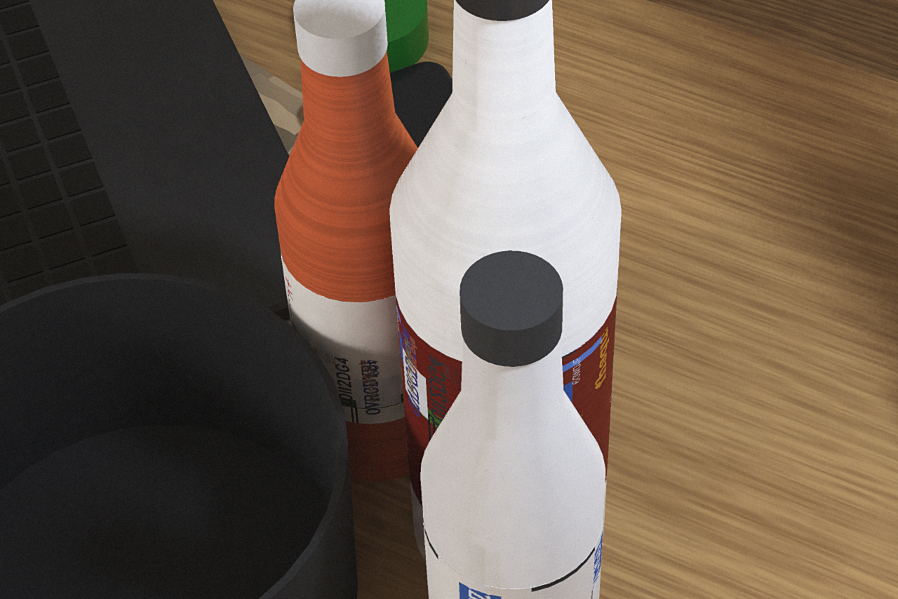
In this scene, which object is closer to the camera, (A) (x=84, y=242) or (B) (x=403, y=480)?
(B) (x=403, y=480)

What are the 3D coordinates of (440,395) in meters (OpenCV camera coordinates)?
(-0.003, 0.033, 0.699)

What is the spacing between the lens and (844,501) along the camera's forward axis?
2.677ft

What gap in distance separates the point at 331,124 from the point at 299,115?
273mm

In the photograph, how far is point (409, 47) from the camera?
96.9cm

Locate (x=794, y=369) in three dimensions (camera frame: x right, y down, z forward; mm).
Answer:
(145, 30, 858)

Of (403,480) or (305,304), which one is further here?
(403,480)

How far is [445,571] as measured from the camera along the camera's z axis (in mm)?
673

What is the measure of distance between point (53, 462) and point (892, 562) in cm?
33.8

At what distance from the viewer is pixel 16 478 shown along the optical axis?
32.63 inches

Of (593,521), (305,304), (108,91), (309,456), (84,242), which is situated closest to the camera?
(593,521)

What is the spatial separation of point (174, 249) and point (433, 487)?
0.281 metres

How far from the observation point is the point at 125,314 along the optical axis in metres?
0.790

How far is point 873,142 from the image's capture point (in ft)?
3.082

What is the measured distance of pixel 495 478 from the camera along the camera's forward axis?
0.630 metres

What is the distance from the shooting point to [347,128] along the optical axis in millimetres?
690

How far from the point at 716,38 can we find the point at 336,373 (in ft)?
1.024
